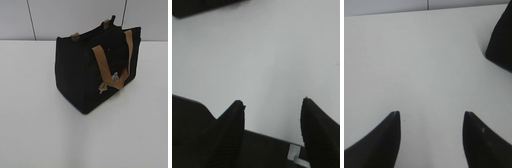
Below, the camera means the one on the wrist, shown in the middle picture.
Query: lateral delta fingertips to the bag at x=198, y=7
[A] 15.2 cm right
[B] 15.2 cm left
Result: B
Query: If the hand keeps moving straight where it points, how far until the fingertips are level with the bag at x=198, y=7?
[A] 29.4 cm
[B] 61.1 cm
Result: A
